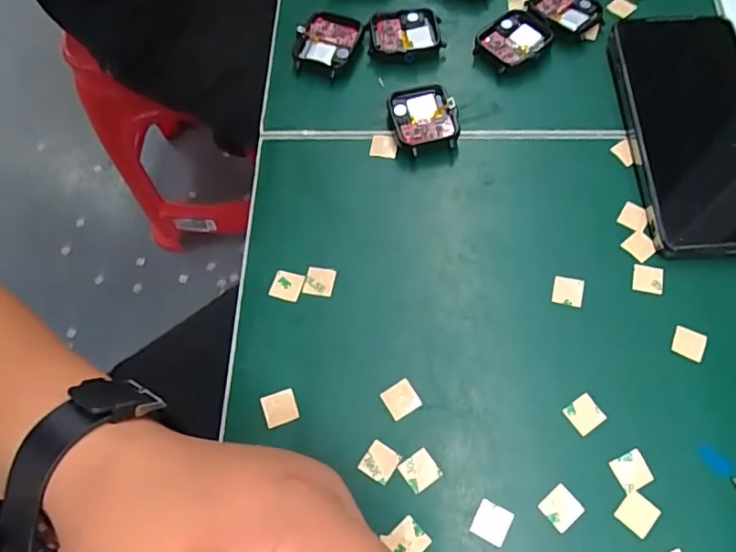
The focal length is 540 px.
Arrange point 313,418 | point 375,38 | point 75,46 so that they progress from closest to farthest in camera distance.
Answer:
point 313,418, point 375,38, point 75,46

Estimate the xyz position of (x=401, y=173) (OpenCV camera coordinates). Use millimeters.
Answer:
(21, -60, 322)

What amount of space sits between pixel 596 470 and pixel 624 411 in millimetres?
33

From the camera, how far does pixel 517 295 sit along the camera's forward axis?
27.4 centimetres

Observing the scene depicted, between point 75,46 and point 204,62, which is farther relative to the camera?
point 75,46

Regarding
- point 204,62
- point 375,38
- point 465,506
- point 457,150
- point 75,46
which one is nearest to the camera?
point 465,506

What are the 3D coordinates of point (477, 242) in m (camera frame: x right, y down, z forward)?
(0.060, -0.018, 0.291)

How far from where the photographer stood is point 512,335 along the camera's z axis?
26.7 centimetres

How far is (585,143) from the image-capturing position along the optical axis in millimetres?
317

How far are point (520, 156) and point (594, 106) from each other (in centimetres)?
5.7

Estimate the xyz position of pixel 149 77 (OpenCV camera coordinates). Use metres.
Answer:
(-0.256, -0.235, 0.691)

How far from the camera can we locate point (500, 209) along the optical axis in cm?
29.9

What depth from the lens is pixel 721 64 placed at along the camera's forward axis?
32.0 cm

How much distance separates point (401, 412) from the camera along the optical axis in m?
0.26

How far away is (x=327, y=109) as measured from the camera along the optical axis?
342mm

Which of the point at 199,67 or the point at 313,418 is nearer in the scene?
the point at 313,418

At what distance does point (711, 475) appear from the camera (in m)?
0.23

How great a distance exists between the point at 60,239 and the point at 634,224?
122.5cm

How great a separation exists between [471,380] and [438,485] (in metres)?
0.05

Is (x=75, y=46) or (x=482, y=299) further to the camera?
(x=75, y=46)

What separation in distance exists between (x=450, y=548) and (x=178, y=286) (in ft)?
3.29

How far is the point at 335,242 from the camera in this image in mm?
302

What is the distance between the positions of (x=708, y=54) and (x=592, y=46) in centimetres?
7.0
